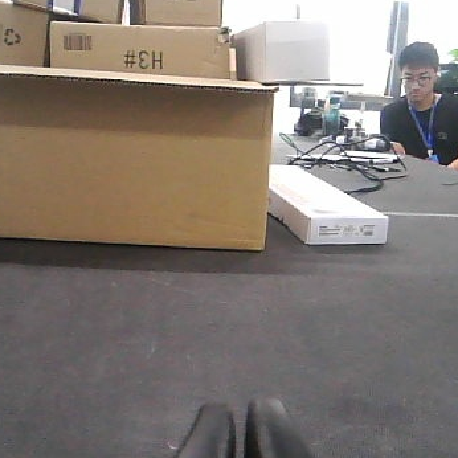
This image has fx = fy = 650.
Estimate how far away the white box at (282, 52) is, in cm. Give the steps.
Actual size: about 7.1 cm
Edge pixels: (281, 22), (283, 81)
Apparent size = sqrt((283 - 281)^2 + (81 - 22)^2) = 59 px
Depth = focal length * actual size / apparent size = 650 * 7.1 / 59 = 78.2 cm
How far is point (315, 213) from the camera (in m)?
1.06
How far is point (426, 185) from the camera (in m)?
1.74
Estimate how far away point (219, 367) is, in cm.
59.8
